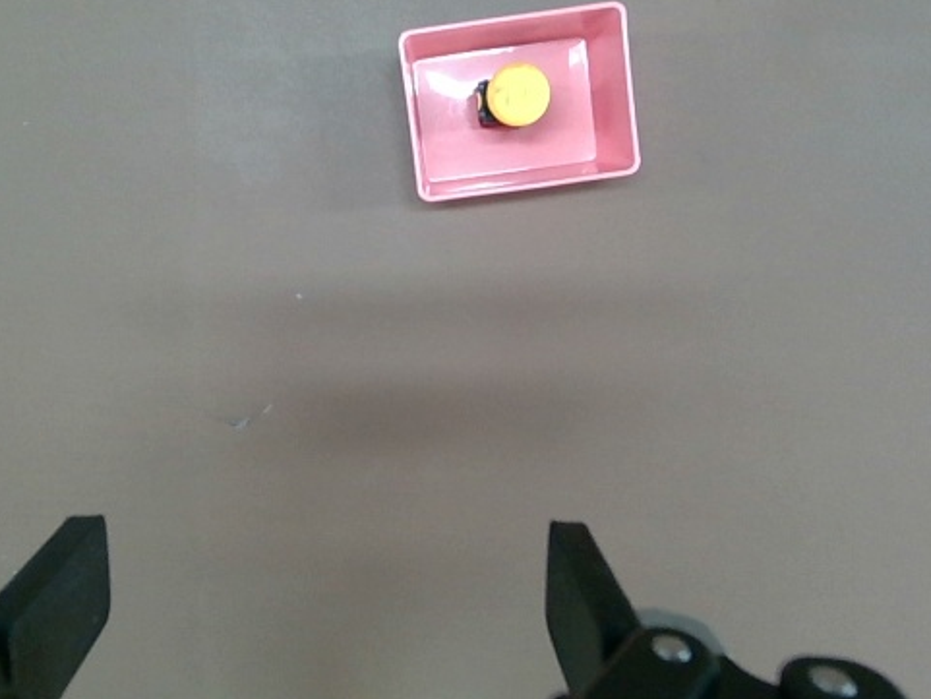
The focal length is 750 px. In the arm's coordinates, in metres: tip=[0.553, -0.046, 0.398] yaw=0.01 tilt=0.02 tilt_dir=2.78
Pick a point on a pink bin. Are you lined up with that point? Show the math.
Pink bin: at (583, 140)
Going straight down, the gripper lands at: (376, 290)
Gap right in the image ≈ 0.153 m
Gap up in the image ≈ 0.108 m
Image right, in the arm's axes = (cos(yaw), sin(yaw)) = (cos(0.01), sin(0.01)) = (1.000, 0.010)
Image up, in the arm's axes = (-sin(yaw), cos(yaw)) = (-0.010, 1.000)
Move = gap right × image right + gap up × image up = 0.153 × (1.000, 0.010) + 0.108 × (-0.010, 1.000) = (0.152, 0.110) m
Target = tip + move = (0.553, -0.046) + (0.152, 0.110) = (0.705, 0.064) m
Length of the move = √(0.152² + 0.110²) = 0.188 m
Lined up (within 0.02 m)? 0.188 ≥ 0.02, so no
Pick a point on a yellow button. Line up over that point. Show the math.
Yellow button: at (519, 90)
Going straight down, the gripper lands at: (376, 290)
Gap right in the image ≈ 0.092 m
Gap up in the image ≈ 0.135 m
Image right, in the arm's axes = (cos(yaw), sin(yaw)) = (cos(0.01), sin(0.01)) = (1.000, 0.010)
Image up, in the arm's axes = (-sin(yaw), cos(yaw)) = (-0.010, 1.000)
Move = gap right × image right + gap up × image up = 0.092 × (1.000, 0.010) + 0.135 × (-0.010, 1.000) = (0.091, 0.136) m
Target = tip + move = (0.553, -0.046) + (0.091, 0.136) = (0.644, 0.090) m
Length of the move = √(0.091² + 0.136²) = 0.164 m
Lined up before the move (within 0.02 m)? 0.164 ≥ 0.02, so no
